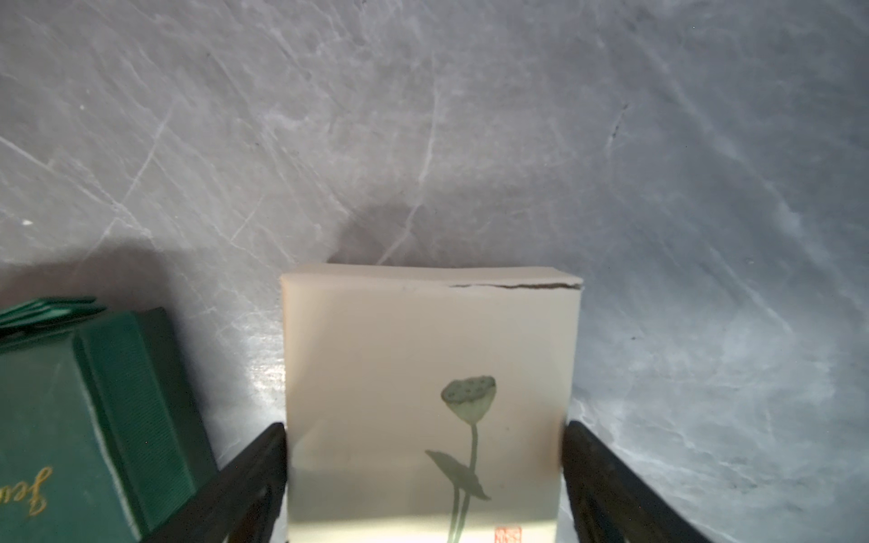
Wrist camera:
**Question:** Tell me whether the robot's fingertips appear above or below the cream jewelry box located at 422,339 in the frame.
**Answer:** below

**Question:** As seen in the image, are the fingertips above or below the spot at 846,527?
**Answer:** above

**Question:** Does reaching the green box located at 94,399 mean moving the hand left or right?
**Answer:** left

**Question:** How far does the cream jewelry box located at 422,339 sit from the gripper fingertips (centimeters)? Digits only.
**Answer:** 3.5

